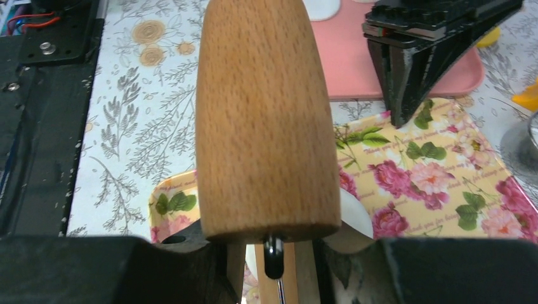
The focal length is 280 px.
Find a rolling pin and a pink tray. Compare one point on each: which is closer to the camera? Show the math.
Rolling pin: pixel (268, 167), depth: about 6.4 cm
Pink tray: pixel (346, 60), depth: about 29.9 cm
Comparison: 6.4 < 29.9
Closer: rolling pin
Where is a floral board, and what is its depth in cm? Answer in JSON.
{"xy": [436, 188], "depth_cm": 23.8}
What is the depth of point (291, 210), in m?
0.062
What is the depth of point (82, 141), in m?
0.266
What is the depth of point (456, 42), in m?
0.221
